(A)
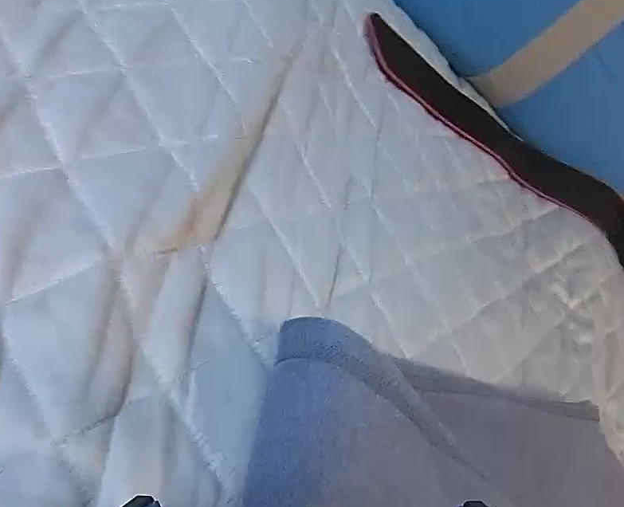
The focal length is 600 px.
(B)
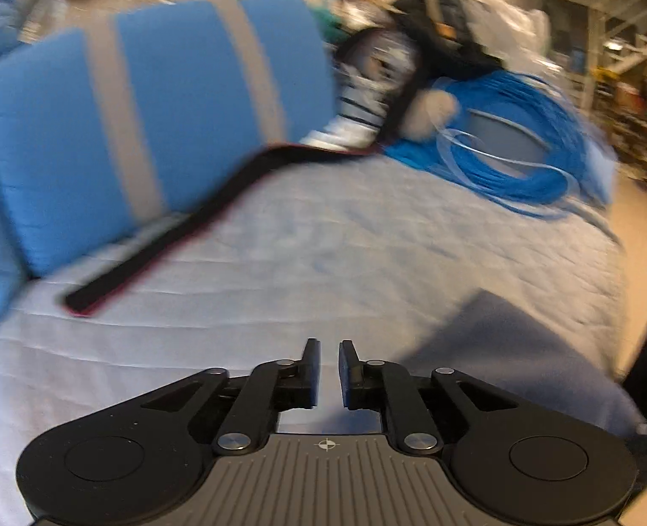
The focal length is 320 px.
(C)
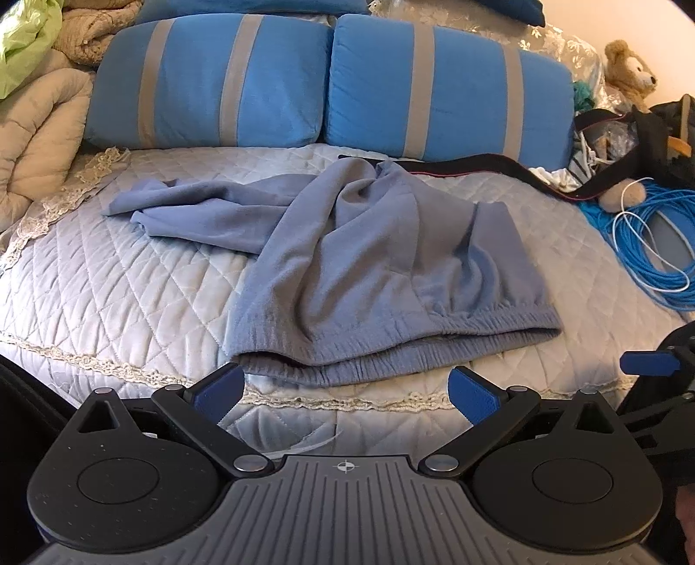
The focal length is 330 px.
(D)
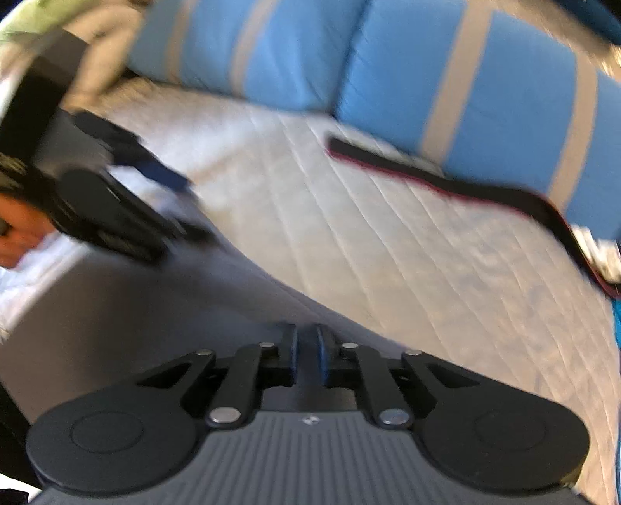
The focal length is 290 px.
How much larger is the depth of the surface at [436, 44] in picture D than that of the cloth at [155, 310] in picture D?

The surface at [436, 44] in picture D sits 16.0 centimetres further back.

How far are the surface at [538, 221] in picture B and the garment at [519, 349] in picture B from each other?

Close to 32.9 centimetres.

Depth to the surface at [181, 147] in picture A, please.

The camera is 23.6 centimetres from the surface at [181, 147] in picture A.

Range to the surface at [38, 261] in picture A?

It's roughly 17.5 centimetres from the lens.

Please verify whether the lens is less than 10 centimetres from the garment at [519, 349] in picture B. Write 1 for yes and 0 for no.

0

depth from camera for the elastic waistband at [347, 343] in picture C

Close to 22.6 centimetres.

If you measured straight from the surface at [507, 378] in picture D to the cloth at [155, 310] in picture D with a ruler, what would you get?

Close to 27.2 centimetres.

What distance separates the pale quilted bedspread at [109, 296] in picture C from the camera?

It's about 27.6 centimetres away.

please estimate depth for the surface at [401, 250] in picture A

The camera is 33.6 centimetres from the surface at [401, 250] in picture A.

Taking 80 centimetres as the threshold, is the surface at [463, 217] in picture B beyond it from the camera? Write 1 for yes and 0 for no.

0

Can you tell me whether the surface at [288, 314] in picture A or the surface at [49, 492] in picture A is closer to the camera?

The surface at [49, 492] in picture A is closer.

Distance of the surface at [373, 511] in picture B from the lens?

Roughly 3.8 centimetres.

